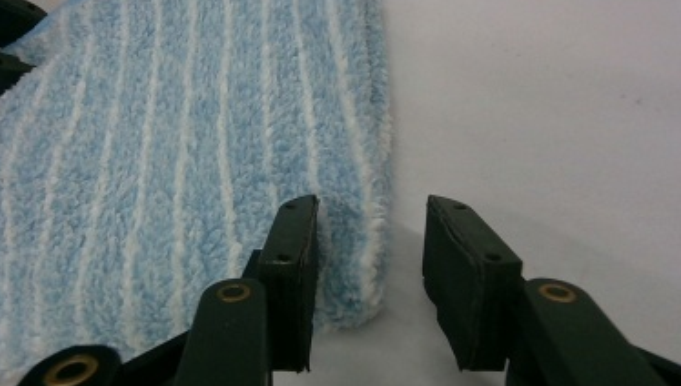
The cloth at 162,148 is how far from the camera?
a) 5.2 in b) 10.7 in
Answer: a)
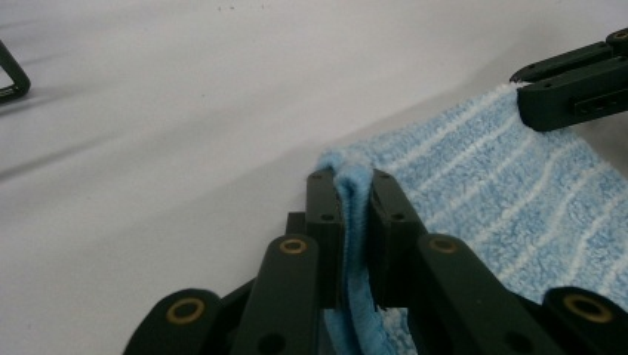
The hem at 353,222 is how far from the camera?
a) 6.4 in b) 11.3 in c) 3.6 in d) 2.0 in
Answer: c)
